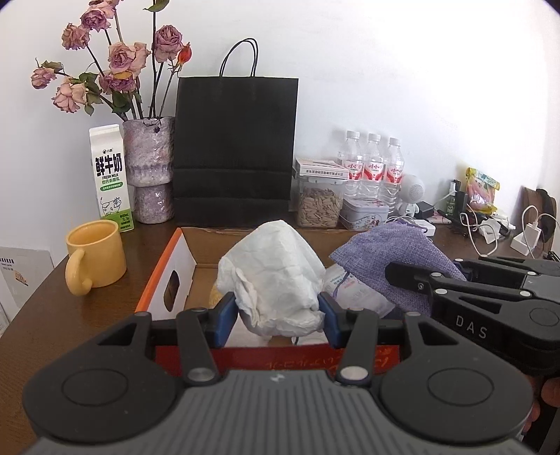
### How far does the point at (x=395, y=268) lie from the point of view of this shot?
18.1 centimeters

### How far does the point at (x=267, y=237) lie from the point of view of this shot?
15.8 centimeters

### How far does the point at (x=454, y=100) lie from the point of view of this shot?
59.8 centimeters

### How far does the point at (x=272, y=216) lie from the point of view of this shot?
57.0 centimeters

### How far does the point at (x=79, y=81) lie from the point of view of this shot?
32.4 centimeters

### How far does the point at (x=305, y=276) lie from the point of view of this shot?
14.2 centimeters

